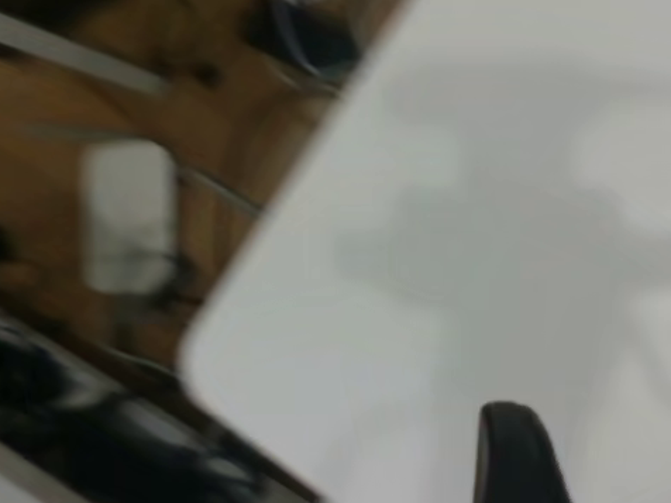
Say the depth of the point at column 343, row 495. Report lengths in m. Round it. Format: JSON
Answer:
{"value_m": 0.44}
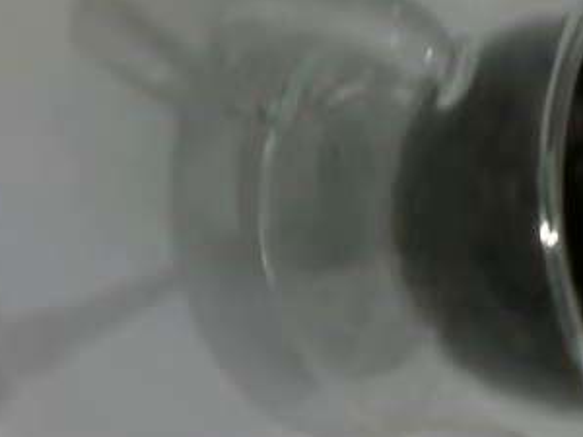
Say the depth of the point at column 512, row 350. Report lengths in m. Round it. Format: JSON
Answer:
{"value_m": 0.21}
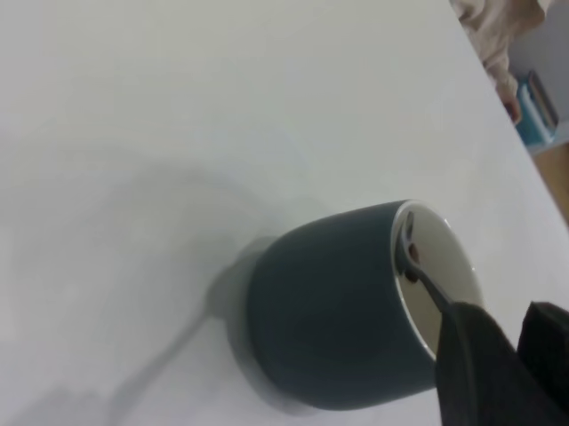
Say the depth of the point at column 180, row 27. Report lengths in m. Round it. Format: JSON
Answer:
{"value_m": 0.30}
